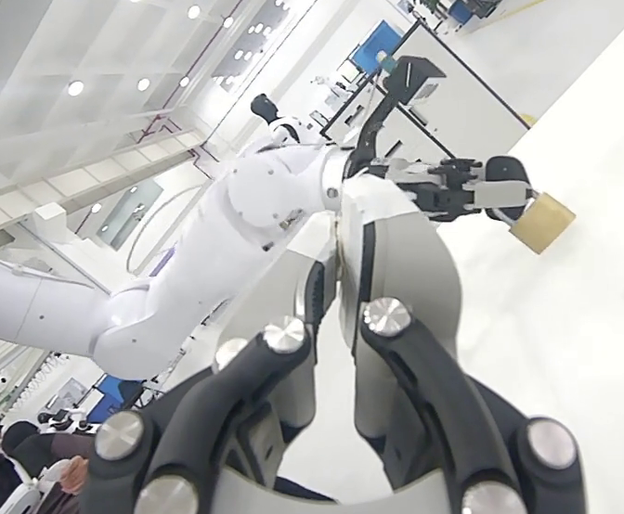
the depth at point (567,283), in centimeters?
Point (567,283) sits about 36.0cm away.
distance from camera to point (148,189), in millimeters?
Point (148,189) sits about 6191mm away.
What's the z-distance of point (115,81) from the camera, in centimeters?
Depth: 538.3cm.
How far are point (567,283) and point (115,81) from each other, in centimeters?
Close to 613.8cm.
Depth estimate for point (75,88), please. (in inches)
Around 190.6in.
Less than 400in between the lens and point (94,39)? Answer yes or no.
Yes
